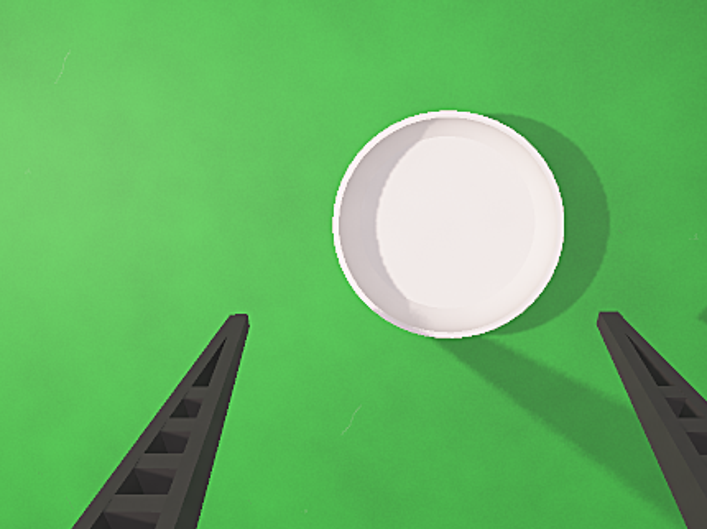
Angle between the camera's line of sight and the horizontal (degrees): 75
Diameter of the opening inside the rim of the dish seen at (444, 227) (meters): 0.066
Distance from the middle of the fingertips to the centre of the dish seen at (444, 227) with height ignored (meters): 0.024
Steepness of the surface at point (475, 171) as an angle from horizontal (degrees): 0
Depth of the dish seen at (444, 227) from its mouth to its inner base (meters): 0.010
